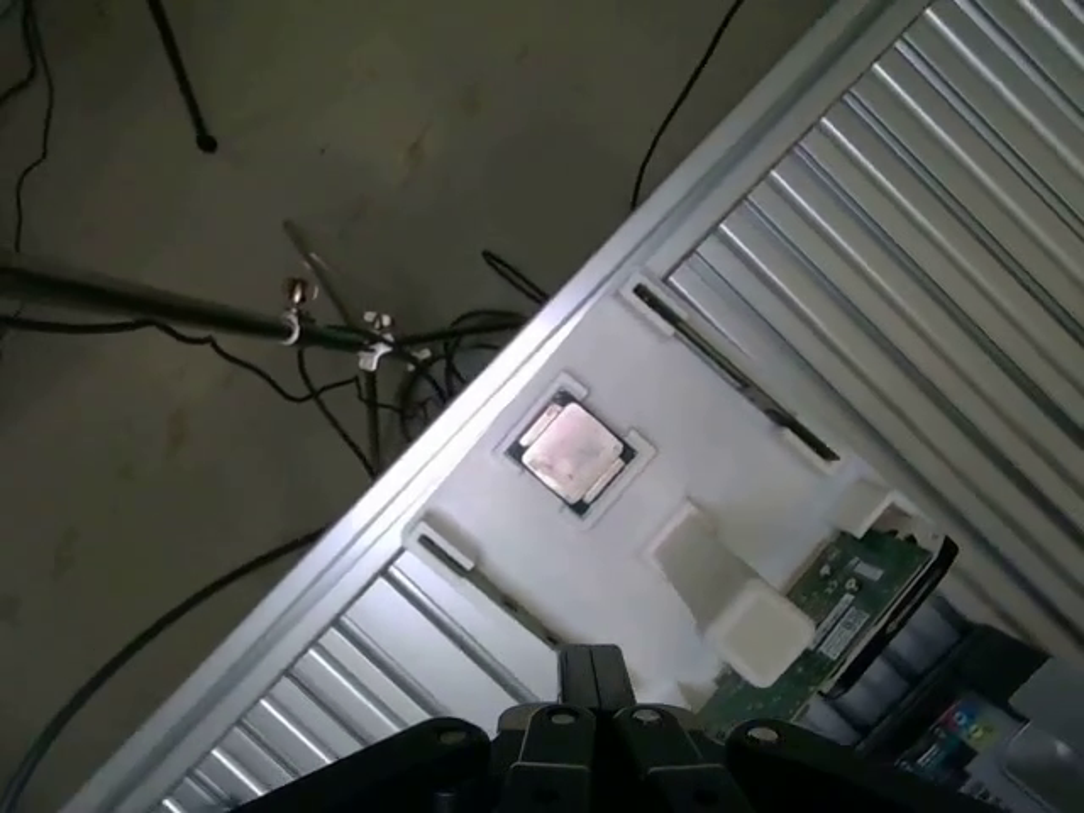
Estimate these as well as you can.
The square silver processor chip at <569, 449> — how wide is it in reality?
5.0 cm

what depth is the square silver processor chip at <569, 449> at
34.5 cm

